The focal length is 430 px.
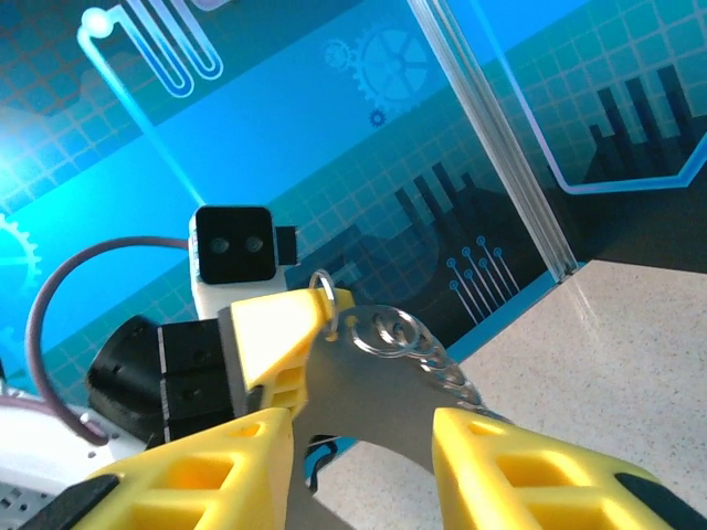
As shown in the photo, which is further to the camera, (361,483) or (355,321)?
(361,483)

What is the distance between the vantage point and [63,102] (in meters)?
0.624

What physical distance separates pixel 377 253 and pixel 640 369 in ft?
1.407

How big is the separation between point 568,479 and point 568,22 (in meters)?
0.667

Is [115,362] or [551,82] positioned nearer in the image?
[115,362]

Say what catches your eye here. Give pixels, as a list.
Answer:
- keyring [380, 331]

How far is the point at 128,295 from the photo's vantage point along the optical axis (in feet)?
2.226

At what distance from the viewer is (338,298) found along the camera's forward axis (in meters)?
0.156

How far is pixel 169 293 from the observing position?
27.31 inches

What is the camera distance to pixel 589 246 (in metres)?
0.787

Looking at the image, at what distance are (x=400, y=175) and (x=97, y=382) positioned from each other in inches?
24.29

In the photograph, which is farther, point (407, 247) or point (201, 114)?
point (407, 247)

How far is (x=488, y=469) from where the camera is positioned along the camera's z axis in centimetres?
6.5

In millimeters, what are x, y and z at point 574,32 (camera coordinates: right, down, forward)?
(291, -314, 566)

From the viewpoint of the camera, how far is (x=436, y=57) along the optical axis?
76.6cm

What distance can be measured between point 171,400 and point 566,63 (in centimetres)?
66.2

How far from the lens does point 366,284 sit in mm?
781

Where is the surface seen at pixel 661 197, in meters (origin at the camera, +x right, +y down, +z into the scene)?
(0.426, -0.101, 0.596)
